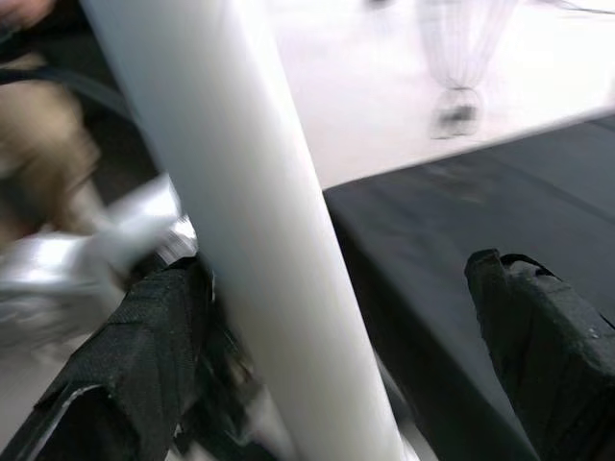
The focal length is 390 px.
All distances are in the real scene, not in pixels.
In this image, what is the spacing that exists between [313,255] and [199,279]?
0.086 feet

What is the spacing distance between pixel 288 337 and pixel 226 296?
1.9 centimetres

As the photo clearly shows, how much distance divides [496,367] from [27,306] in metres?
0.254

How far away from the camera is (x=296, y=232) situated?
87mm

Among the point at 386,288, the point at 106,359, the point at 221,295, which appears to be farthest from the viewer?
the point at 386,288

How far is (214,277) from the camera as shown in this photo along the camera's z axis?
0.305ft

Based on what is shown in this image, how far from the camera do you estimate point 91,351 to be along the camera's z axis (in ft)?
0.208

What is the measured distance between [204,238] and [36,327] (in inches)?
8.03

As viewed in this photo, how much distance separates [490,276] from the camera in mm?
89

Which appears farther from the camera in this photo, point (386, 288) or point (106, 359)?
point (386, 288)

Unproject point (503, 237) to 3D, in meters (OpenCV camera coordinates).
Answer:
(0.221, 0.011, 0.437)

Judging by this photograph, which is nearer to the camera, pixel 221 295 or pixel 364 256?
pixel 221 295

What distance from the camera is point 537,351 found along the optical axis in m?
0.073

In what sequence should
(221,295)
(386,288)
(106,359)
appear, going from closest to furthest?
(106,359), (221,295), (386,288)

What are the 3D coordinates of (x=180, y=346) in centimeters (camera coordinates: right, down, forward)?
(-2.4, 2.3, 7.7)

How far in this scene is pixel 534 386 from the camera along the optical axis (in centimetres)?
7.4

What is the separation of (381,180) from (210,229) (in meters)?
0.507

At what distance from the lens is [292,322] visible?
95 mm

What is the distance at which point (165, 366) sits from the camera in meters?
0.071

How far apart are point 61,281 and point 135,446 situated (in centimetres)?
19.4

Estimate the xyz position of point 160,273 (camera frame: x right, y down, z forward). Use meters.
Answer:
(-0.031, 0.010, 0.084)

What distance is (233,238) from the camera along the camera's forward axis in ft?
0.287

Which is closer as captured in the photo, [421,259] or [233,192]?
[233,192]
